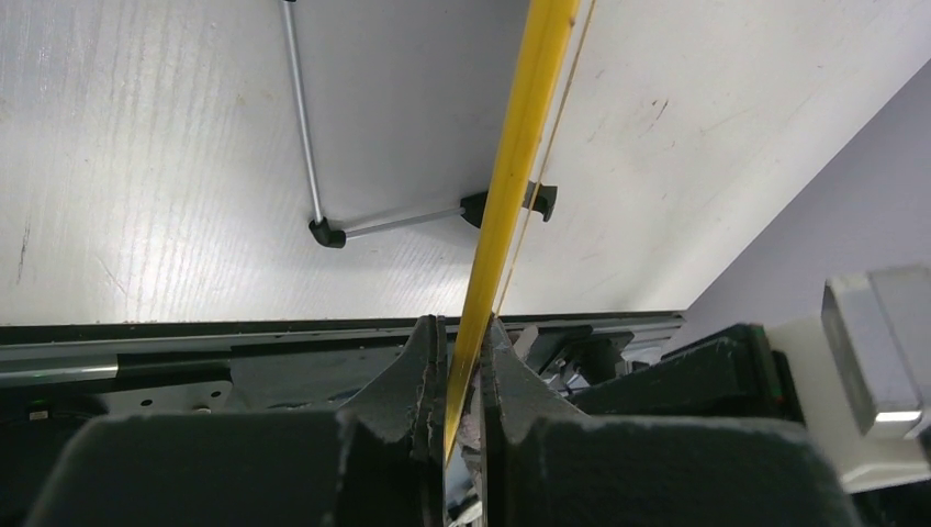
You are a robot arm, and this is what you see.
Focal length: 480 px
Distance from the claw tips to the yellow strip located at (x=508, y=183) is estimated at 7.4 centimetres.
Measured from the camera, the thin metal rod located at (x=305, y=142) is 23.2 centimetres away.
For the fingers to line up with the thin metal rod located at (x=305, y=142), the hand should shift 8.0 centimetres to the left.
